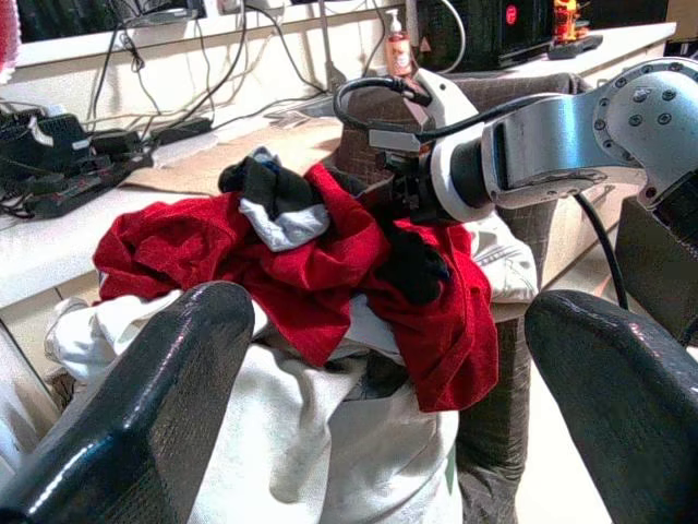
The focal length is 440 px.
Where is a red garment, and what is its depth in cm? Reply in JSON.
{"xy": [160, 248], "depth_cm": 33.6}
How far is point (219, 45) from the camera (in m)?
0.989
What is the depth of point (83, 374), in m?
0.293
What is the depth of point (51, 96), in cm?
83.7
